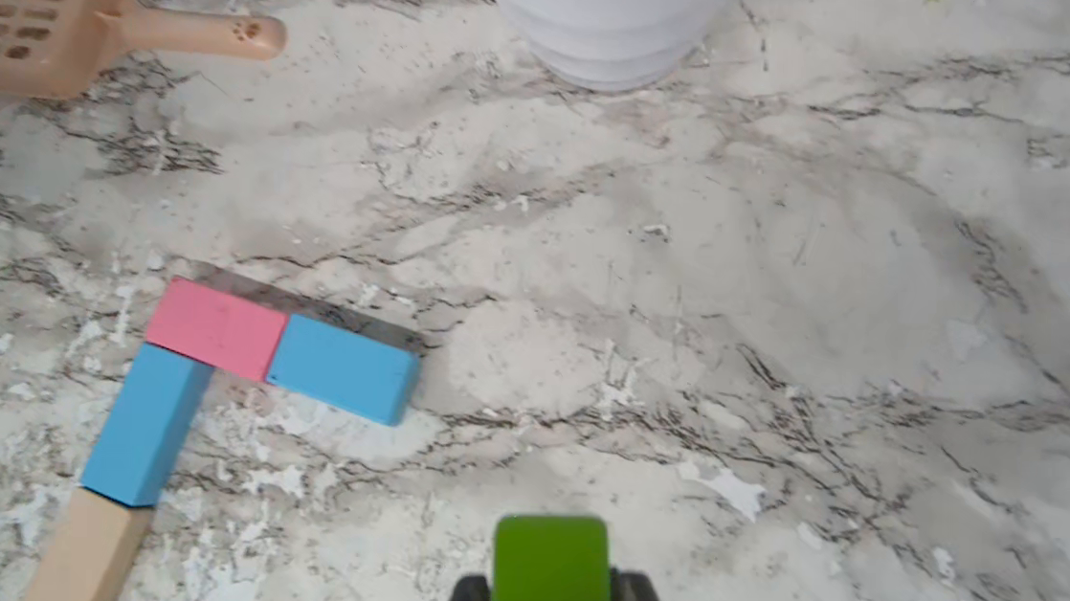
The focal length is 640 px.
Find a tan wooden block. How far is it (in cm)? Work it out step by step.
Pixel: (74, 591)
Endpoints: (39, 565), (115, 598)
Apparent span = sqrt((115 - 39)**2 + (598 - 565)**2) = 83 px
Physical span ~ 3.3 cm
Distance from the camera = focal length * physical span / apparent span = 640 * 3.3 / 83 = 25.4 cm
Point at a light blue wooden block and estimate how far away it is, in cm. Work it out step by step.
Pixel: (163, 388)
Endpoints: (111, 411), (183, 442)
Apparent span = sqrt((183 - 111)**2 + (442 - 411)**2) = 78 px
Physical span ~ 3.3 cm
Distance from the camera = focal length * physical span / apparent span = 640 * 3.3 / 78 = 27.1 cm
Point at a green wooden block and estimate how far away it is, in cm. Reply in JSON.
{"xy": [552, 579], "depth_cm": 8.3}
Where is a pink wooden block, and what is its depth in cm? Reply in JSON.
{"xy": [208, 323], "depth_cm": 27.7}
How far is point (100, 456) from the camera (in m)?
0.266
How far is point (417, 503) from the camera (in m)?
0.260
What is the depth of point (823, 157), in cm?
28.3
